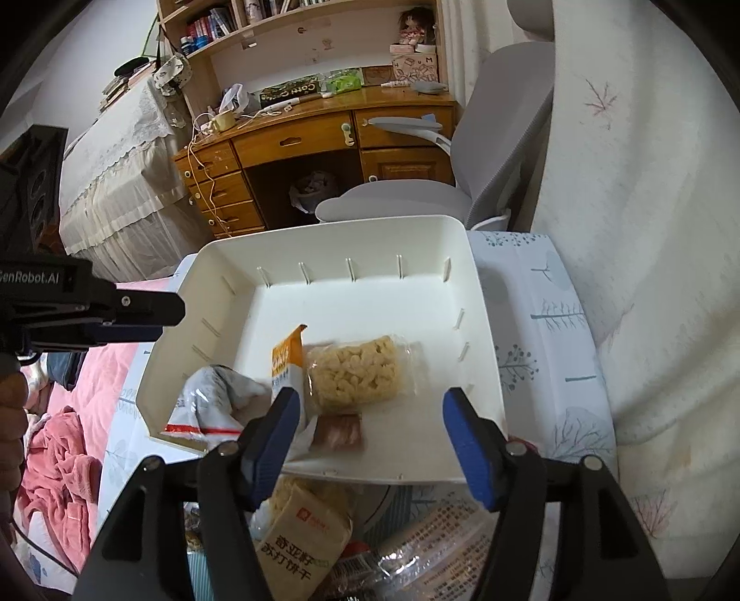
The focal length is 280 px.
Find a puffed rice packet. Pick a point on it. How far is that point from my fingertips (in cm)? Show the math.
Where the fingertips would meet: pixel (373, 396), depth ≈ 12.9 cm
Puffed rice packet: pixel (356, 375), depth ≈ 25.3 cm
Forward = object depth − fingertip depth = 25.3 − 12.9 = 12.4 cm
Right of the fingertips ≈ -1.4 cm
Down from the fingertips ≈ 1.5 cm
Straight-line distance = √(forward² + right² + down²) = √(12.4² + (-1.4)² + 1.5²) = 12.6 cm
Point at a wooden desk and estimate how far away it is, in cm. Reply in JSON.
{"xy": [324, 134], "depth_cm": 84.7}
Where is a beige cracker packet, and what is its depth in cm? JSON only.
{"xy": [301, 541], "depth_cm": 16.0}
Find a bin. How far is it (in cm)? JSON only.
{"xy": [432, 323], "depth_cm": 30.6}
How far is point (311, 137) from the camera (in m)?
0.857
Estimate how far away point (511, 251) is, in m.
0.356
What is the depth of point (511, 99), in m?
0.339
